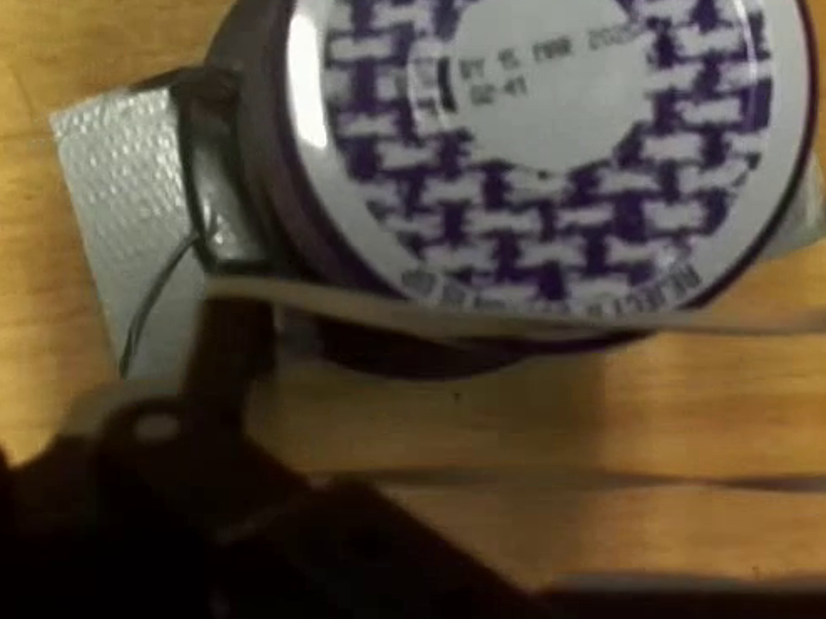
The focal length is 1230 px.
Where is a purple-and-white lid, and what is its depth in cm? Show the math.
Position in the image: (545, 61)
Edge pixels: (281, 38), (813, 81)
Apparent span = sqrt((813 - 281)^2 + (81 - 38)^2) = 534 px
Physical span ≈ 6.3 cm
Depth = focal length * physical span / apparent span = 1230 * 6.3 / 534 = 14.5 cm
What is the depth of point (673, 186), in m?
0.14
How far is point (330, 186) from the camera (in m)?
0.14
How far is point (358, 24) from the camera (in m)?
0.14
